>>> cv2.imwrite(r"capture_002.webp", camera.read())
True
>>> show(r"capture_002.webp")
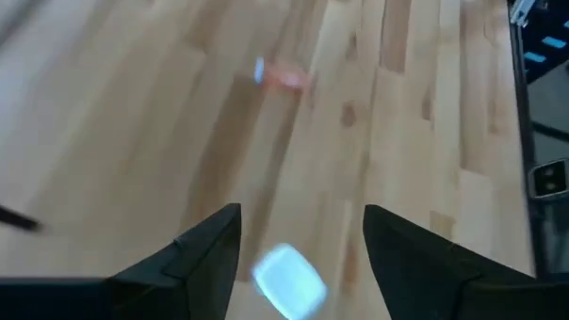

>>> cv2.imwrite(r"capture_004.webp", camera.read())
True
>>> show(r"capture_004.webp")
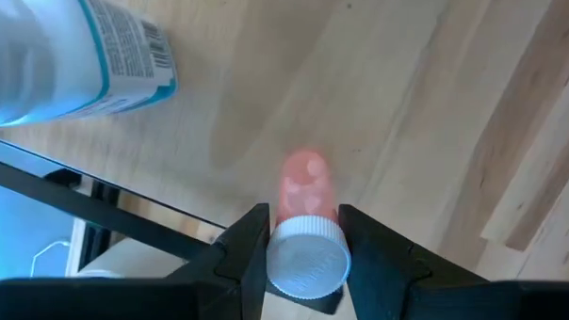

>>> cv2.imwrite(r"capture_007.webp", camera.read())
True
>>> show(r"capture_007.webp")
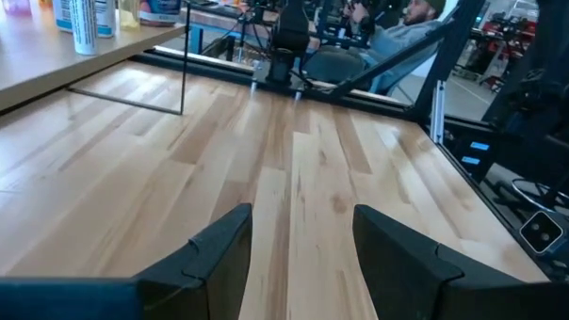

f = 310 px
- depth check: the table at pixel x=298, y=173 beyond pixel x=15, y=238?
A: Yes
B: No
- A
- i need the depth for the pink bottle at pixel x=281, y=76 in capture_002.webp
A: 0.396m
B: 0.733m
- A
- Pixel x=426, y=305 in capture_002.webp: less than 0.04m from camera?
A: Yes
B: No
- B
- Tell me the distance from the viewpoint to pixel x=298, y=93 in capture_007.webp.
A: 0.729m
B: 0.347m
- A
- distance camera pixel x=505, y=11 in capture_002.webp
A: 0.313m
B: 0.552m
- B
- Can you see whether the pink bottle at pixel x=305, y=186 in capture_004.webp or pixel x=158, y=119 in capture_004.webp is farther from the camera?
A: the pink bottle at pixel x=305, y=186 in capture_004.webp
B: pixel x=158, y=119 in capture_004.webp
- B
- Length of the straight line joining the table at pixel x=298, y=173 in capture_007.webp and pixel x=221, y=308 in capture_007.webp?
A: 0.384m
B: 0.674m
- A
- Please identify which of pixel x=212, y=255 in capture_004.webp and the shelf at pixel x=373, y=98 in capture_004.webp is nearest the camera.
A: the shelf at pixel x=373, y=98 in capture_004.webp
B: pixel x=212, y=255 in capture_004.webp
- B
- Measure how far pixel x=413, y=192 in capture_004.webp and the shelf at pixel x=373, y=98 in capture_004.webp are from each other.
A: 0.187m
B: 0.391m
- A
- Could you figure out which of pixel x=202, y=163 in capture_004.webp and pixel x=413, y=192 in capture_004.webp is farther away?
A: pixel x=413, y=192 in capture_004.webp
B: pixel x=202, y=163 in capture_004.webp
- A
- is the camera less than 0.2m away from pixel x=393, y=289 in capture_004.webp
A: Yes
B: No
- A
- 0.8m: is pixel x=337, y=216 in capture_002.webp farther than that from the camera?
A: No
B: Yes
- A
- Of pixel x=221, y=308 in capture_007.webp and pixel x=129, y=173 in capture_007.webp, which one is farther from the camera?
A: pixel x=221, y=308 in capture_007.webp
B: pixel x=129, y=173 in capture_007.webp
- B
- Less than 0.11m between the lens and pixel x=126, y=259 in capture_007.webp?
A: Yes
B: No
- B
